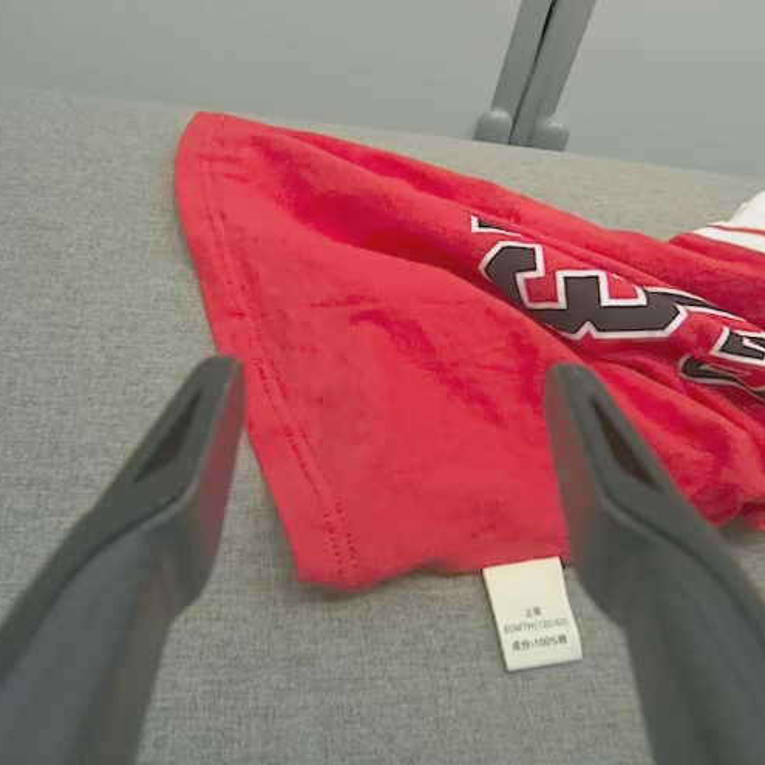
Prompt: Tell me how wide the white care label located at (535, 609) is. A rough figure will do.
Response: ~24 millimeters.

